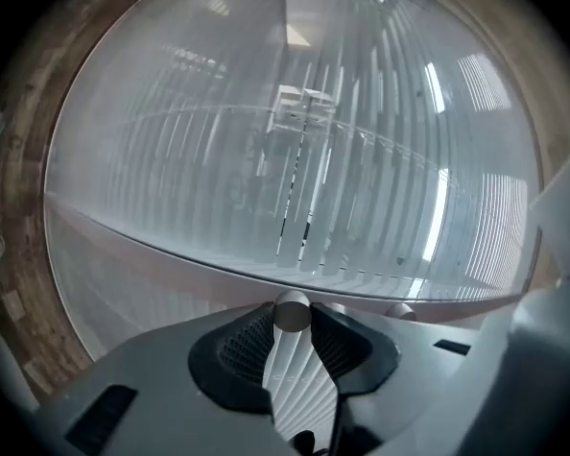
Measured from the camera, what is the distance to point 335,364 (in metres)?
0.063

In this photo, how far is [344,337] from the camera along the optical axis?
60 mm

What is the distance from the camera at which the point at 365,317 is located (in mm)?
62

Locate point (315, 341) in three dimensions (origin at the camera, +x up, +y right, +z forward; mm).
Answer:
(-85, 22, 90)

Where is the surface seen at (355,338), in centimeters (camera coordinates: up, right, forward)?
(-5.1, 3.2, 5.3)

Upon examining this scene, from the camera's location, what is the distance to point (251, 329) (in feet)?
0.225

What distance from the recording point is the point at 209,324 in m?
0.061

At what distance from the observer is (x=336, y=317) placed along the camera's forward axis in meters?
0.070

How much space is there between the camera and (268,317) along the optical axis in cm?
8.7

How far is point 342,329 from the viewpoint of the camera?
0.203ft

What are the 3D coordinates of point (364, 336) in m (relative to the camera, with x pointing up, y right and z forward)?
(-0.047, 0.034, 0.049)

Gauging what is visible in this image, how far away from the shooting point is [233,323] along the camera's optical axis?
6.6 centimetres
